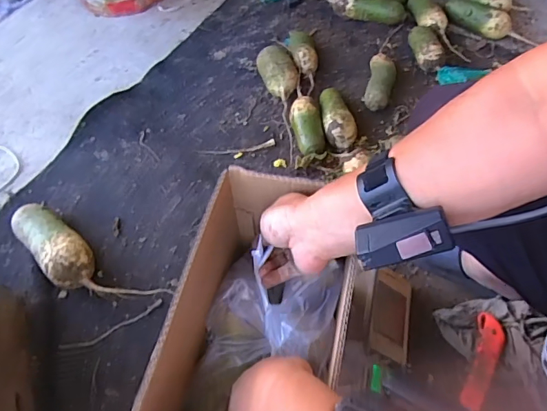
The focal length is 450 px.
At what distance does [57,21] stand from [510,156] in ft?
4.04

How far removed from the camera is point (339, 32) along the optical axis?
3.533 feet

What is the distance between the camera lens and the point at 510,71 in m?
0.31

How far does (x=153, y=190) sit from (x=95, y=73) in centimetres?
38.9

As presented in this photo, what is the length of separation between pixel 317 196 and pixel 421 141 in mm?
108

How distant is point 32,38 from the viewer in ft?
3.72

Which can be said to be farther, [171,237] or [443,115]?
[171,237]

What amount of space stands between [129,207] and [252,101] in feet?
1.16

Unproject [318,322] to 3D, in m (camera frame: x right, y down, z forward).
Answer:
(0.046, 0.114, 0.454)

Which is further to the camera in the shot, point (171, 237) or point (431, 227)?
point (171, 237)

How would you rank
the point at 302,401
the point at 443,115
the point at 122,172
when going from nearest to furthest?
the point at 302,401 → the point at 443,115 → the point at 122,172

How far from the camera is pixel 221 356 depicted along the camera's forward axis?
1.578ft

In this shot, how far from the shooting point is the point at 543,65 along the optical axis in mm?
289

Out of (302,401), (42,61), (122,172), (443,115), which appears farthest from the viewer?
(42,61)

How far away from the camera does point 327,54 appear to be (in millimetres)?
1048

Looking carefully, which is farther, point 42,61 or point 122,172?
point 42,61

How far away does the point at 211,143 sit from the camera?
3.167 feet

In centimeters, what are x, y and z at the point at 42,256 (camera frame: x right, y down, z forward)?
(-38.4, 8.1, 78.5)

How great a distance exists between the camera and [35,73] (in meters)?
1.09

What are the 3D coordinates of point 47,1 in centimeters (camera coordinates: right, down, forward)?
(-61.2, -55.8, 121.2)

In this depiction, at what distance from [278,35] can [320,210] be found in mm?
838

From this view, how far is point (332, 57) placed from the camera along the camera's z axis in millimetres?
1047

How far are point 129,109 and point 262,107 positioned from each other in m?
0.29
